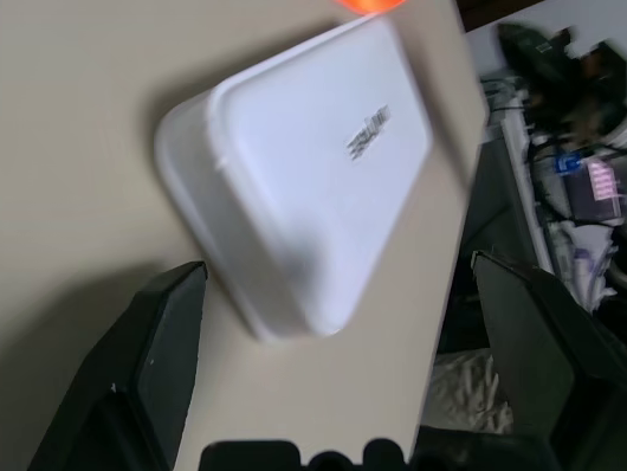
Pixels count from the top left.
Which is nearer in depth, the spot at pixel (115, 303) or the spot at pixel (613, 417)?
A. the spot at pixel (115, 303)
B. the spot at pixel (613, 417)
B
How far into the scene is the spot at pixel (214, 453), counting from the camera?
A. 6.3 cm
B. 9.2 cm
A
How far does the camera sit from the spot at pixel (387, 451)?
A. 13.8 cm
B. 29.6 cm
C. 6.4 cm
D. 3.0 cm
C
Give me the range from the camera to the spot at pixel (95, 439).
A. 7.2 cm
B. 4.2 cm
A
